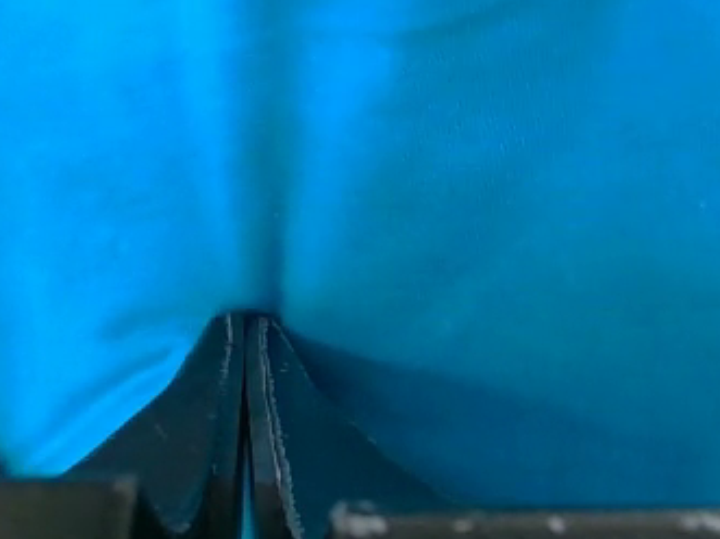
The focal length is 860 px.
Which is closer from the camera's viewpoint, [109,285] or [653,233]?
[653,233]

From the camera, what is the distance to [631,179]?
120 mm

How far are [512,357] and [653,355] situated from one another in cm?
2.0

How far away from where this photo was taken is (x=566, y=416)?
0.445 feet

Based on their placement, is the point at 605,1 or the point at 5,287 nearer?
the point at 605,1

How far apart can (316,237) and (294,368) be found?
0.024m

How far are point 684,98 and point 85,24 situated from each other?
0.292 ft

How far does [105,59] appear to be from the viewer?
133 millimetres

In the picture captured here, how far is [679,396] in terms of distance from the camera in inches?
5.12

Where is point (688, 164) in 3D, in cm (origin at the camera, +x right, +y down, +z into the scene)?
(4.3, -1.4, 11.8)

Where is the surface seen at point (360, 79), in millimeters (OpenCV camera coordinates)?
(0, -27, 123)

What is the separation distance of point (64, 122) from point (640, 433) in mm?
104

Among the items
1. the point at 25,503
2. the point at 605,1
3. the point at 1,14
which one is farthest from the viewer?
the point at 1,14

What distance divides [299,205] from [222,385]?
3.5cm

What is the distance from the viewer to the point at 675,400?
0.130m

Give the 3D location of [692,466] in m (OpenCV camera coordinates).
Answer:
(0.048, 0.029, 0.133)

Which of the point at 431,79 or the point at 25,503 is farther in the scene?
the point at 431,79

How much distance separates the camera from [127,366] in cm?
15.2

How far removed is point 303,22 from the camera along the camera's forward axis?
12.2 centimetres

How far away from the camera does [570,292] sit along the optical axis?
12.8 centimetres

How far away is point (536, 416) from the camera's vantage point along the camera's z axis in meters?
0.137

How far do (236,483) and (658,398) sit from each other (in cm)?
7.1

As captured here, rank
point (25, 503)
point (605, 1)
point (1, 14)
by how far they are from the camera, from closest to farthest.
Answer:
point (25, 503)
point (605, 1)
point (1, 14)
